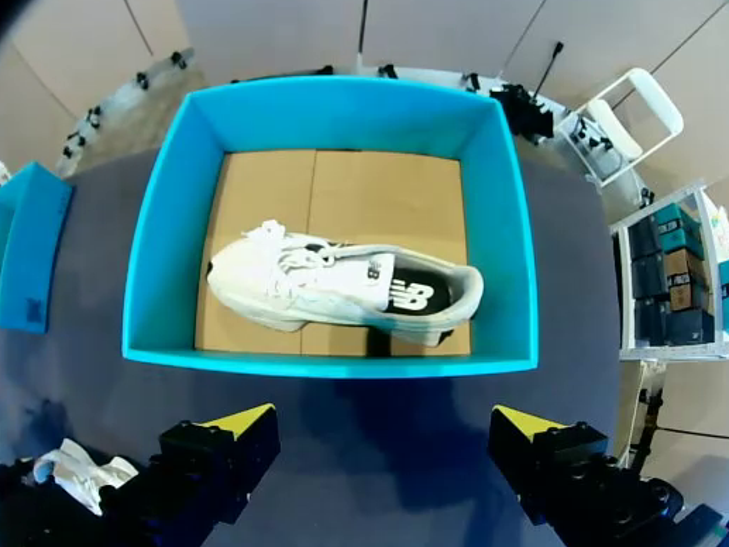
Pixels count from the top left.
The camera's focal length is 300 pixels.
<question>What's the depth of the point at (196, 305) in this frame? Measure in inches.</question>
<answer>13.5 in</answer>
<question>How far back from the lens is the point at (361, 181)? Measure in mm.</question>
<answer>394 mm</answer>
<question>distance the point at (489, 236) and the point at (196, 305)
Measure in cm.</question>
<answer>37.1 cm</answer>
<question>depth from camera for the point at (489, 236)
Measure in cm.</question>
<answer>31.7 cm</answer>
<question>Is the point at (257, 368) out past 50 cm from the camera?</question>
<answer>No</answer>
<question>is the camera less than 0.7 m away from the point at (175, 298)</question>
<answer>Yes</answer>
